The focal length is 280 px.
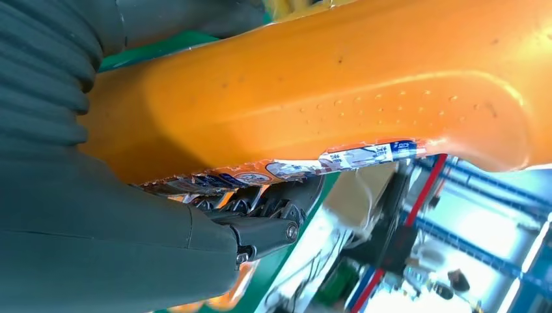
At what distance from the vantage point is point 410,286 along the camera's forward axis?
11.038ft

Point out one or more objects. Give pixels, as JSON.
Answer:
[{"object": "bottle", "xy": [325, 84]}]
